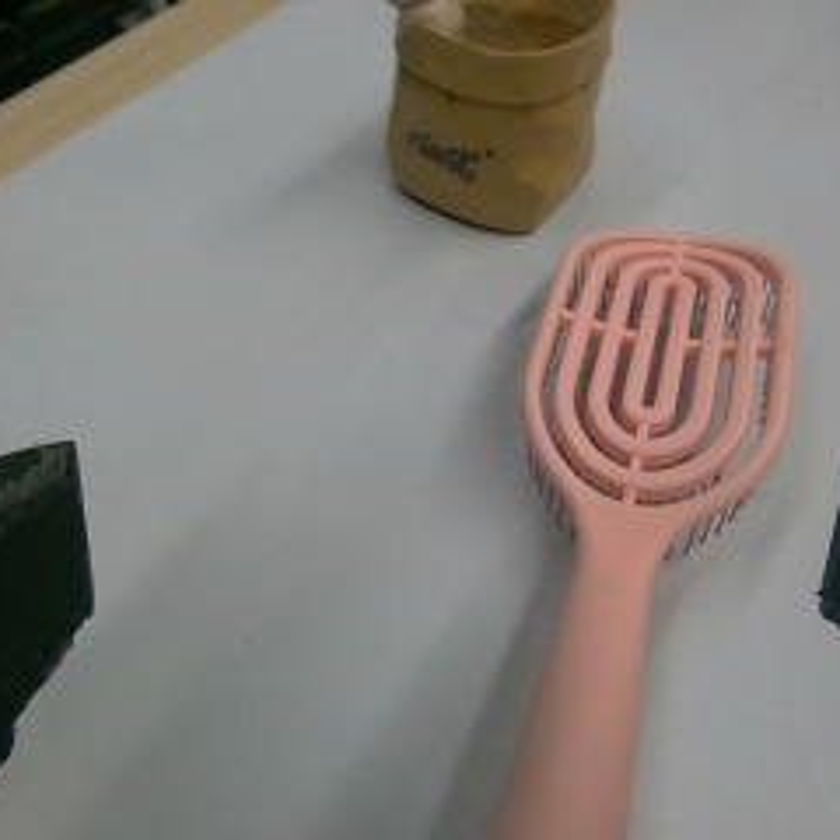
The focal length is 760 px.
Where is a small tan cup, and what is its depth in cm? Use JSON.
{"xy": [495, 103], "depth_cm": 26.4}
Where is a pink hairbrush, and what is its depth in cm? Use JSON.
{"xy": [659, 365], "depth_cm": 23.1}
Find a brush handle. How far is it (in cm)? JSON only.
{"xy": [565, 796], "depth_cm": 15.8}
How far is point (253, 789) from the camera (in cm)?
19.2
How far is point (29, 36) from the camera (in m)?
1.908
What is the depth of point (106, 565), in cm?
23.3
